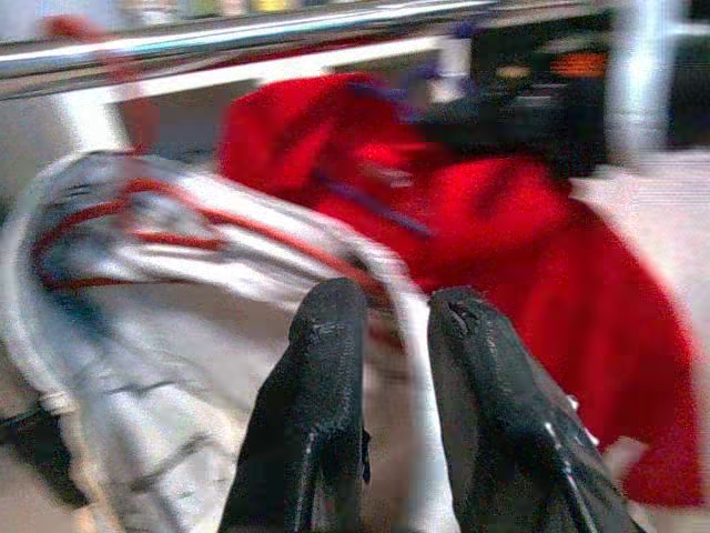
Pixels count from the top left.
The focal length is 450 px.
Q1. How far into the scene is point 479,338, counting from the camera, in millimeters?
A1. It's about 72 mm away.

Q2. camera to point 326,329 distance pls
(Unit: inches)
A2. 2.9 in, roughly.

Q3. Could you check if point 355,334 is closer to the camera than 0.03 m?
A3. No

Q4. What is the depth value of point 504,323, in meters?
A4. About 0.076 m from the camera.

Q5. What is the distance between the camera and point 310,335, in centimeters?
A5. It's roughly 7.4 cm from the lens.

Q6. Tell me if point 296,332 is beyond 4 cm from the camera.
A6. Yes

